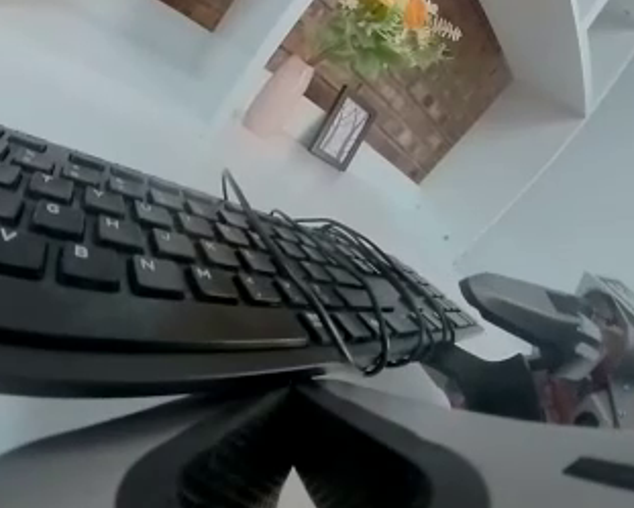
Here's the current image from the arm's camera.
- If you measured straight from the spot at (x=149, y=123) to the spot at (x=294, y=300) with a ruler, what would you get? Answer in inches. Roughly is fine.
= 8
- Estimate the distance from the camera to the spot at (x=535, y=133). Answer in inches. Roughly is fine.
= 26
- the spot at (x=480, y=162) vs the spot at (x=149, y=123), which is further away
= spot at (x=480, y=162)
- Compute the depth of the spot at (x=537, y=25) in camera coordinates. Answer in inches. Roughly is fine.
= 17
- Not the pixel distance, the real one: how far is the spot at (x=535, y=133) from the spot at (x=480, y=162)? Answer in inches. Roughly is fine.
= 6
- Can you estimate how far the spot at (x=537, y=25) is from the spot at (x=29, y=17)? Answer in inches. Roughly is fine.
= 31
- quick q: the spot at (x=294, y=39) under 40 inches from the cam? True or false?
= true
